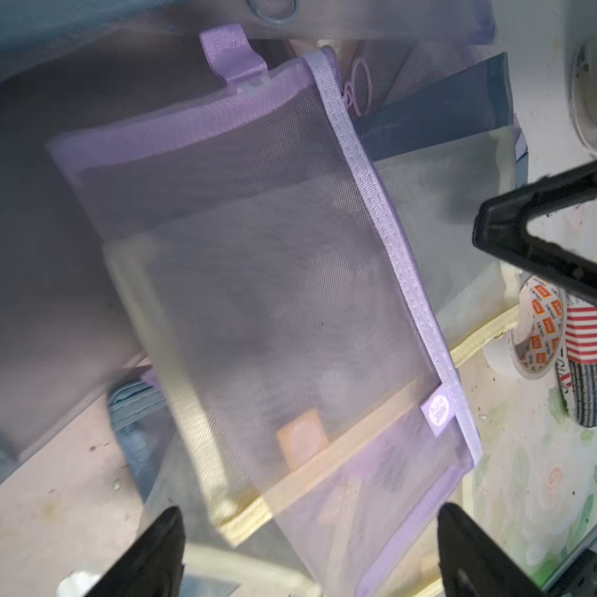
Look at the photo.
**Reading this photo left to right like a line of text, which comes first, the tape roll at (536,349) or the purple-trimmed pouch at (230,191)?**
The purple-trimmed pouch

**If a gradient fades the image to black at its bottom edge, which of the purple-trimmed pouch at (230,191) or the tape roll at (536,349) would be dimmed more?**
The tape roll

**For a vector drawn from the purple-trimmed pouch at (230,191) to the tape roll at (536,349) in image coordinates, does its horizontal component point right or left?**
Right

**If the picture loses rows of pixels from its top, does the purple-trimmed pouch at (230,191) outlast the tape roll at (536,349)?**
No

